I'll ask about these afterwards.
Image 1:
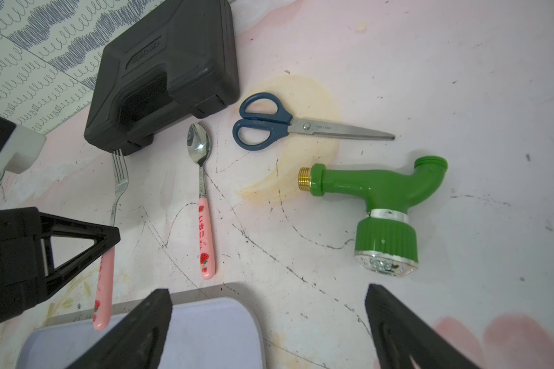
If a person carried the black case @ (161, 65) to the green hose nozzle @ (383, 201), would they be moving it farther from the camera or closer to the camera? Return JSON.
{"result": "closer"}
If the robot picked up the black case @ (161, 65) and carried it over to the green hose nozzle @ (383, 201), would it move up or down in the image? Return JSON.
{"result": "down"}
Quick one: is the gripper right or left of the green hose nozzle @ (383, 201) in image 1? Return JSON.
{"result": "left"}
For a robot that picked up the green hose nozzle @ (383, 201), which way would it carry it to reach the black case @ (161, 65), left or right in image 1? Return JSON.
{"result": "left"}
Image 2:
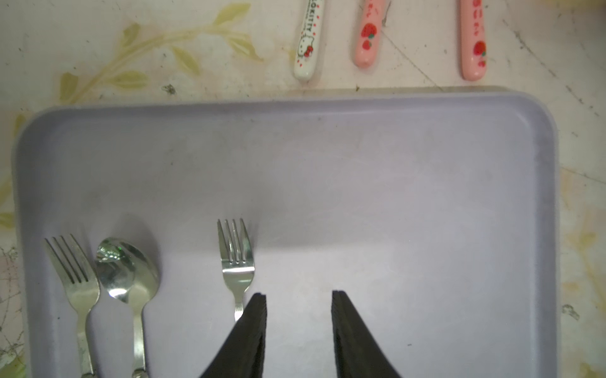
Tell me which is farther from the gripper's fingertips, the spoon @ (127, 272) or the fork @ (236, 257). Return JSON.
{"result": "spoon"}
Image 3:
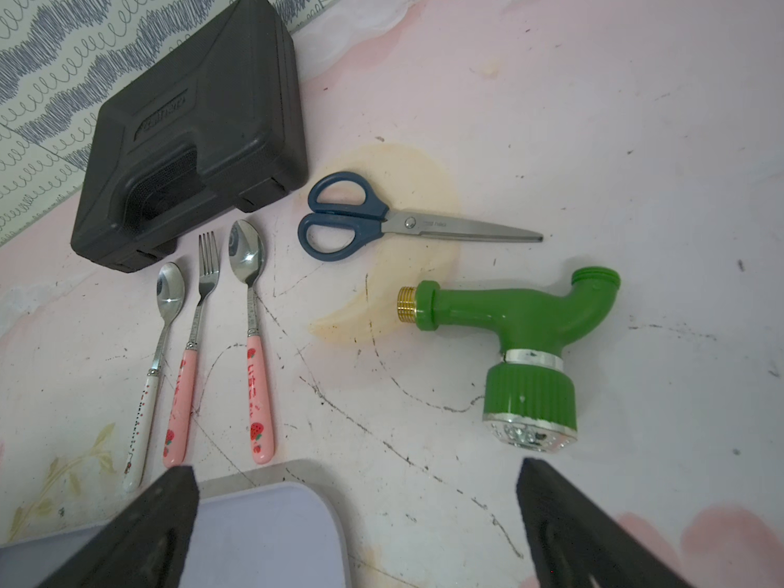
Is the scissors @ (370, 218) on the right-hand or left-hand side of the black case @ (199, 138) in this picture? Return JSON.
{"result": "right"}
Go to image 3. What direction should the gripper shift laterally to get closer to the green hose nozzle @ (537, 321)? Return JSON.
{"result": "right"}
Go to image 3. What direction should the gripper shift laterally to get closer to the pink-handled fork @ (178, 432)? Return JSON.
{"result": "left"}
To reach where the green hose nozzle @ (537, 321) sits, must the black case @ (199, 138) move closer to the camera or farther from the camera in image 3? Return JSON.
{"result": "closer"}
